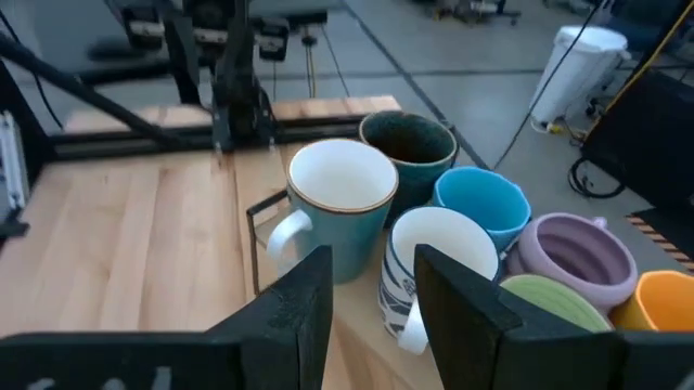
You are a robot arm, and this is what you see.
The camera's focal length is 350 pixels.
Q1. How do the spot at (80, 31) and the spot at (495, 135) compare, which is closer to the camera?
A. the spot at (495, 135) B. the spot at (80, 31)
A1. B

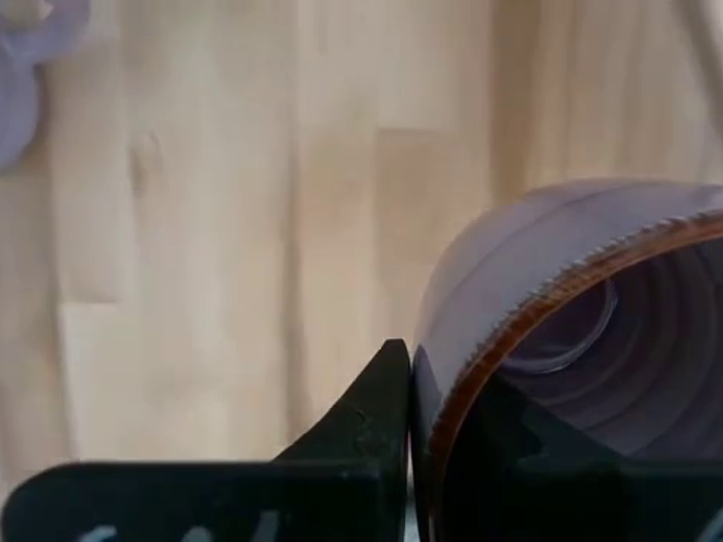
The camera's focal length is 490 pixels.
Q2. How do the spot at (122, 328) and the spot at (720, 312) compare, which is closer to the camera?
A. the spot at (720, 312) B. the spot at (122, 328)
A2. A

